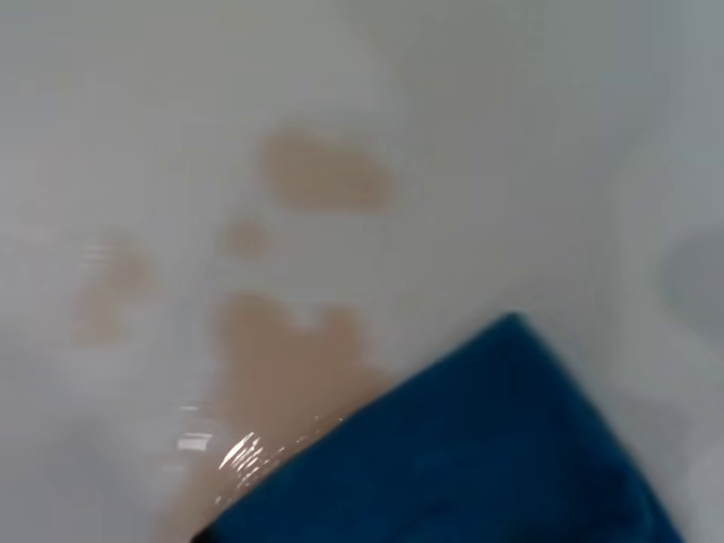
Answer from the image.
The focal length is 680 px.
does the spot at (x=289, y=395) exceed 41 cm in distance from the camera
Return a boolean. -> False
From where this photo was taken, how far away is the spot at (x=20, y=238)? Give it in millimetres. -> Approx. 229 mm.
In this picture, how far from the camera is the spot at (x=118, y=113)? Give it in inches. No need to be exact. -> Approx. 9 in.
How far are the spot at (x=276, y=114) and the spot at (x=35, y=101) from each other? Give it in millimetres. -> Approx. 82 mm.
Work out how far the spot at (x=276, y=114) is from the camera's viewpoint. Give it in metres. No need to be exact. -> Approx. 0.22 m.
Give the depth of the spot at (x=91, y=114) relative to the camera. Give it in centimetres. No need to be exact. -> Approx. 23 cm.
